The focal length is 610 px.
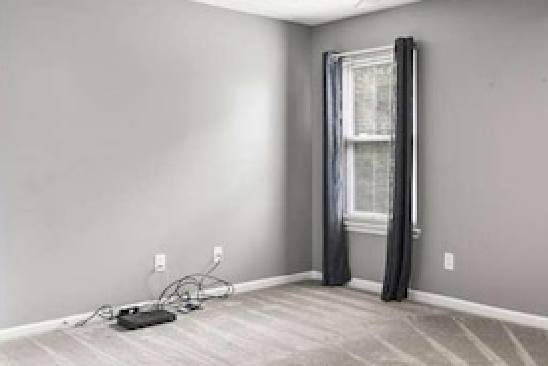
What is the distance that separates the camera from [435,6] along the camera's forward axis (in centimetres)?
494

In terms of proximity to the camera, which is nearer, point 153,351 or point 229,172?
point 153,351

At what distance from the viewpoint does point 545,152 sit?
4194 millimetres

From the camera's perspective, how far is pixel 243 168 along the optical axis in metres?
5.72

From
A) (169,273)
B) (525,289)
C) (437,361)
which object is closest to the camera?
(437,361)

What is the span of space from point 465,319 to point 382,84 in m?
2.28

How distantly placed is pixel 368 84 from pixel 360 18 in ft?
2.02

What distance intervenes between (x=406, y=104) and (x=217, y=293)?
7.66ft

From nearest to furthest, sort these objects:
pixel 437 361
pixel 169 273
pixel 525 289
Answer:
pixel 437 361 → pixel 525 289 → pixel 169 273

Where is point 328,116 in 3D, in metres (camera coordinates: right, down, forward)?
(0.54, -0.64, 5.79)

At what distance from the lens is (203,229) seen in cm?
548

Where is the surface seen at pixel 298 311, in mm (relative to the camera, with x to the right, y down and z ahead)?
(221, 1027, 4951)

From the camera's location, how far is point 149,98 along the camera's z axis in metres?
5.11

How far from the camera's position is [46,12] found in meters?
4.60

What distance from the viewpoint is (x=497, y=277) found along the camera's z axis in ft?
14.9

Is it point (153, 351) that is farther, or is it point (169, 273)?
point (169, 273)

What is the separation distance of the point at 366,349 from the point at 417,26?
2.75 meters

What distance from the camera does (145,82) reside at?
5.09m

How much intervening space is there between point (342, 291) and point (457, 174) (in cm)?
158

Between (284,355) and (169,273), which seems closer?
(284,355)

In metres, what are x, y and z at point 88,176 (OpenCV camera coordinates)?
(-1.36, -0.06, 4.83)

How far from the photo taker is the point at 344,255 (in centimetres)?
580

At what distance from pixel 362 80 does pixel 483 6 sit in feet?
5.04
